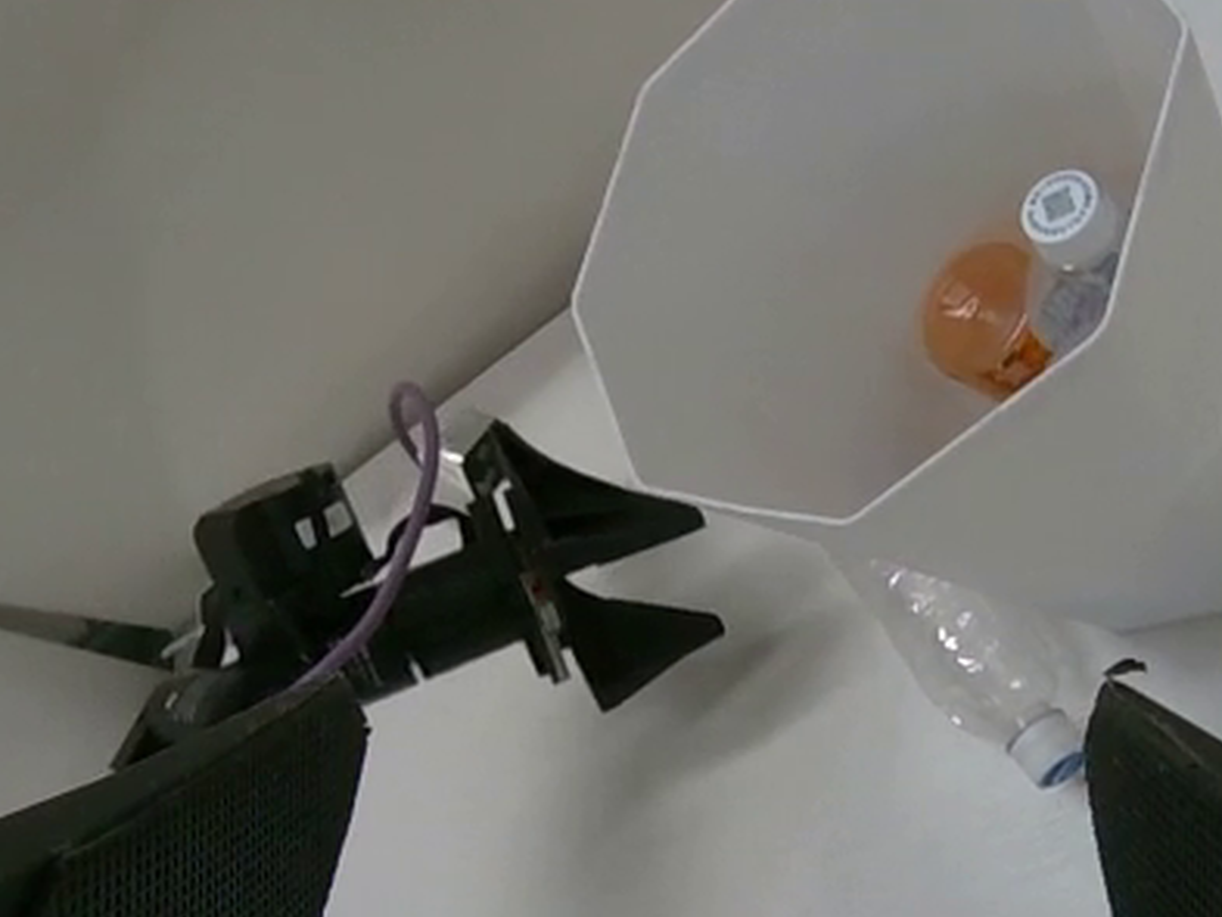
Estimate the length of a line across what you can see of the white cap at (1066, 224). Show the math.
True size ≈ 2.8 cm
Edge pixels: (1038, 250), (1102, 194)
Size in the image = √((1102 - 1038)² + (250 - 194)²) = 85 px
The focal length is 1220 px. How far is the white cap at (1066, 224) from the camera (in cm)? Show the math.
Distance = focal length × true size / size in the image = 1220 × 2.8 / 85 = 40.2 cm
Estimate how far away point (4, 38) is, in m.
0.624
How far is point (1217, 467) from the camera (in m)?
0.426
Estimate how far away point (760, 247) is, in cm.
48.7
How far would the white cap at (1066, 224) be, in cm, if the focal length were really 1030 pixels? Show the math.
Distance = focal length × true size / size in the image = 1030 × 2.8 / 85 = 33.9 cm
